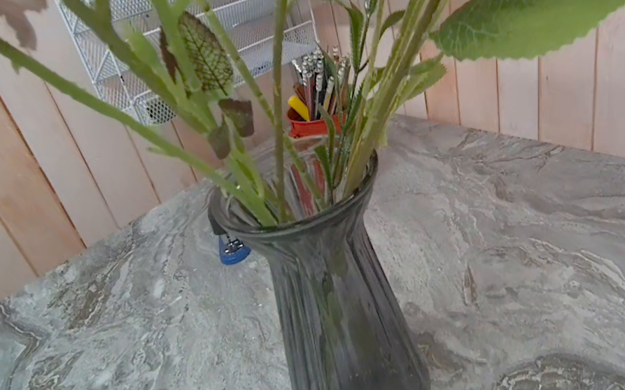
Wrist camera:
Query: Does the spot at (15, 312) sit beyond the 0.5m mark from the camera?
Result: yes
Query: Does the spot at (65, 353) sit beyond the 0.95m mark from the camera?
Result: no
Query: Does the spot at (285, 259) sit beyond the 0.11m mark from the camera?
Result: yes
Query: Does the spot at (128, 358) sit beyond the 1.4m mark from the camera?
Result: no
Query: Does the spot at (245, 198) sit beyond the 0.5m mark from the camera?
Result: no
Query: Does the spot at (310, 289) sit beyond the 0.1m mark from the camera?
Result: yes
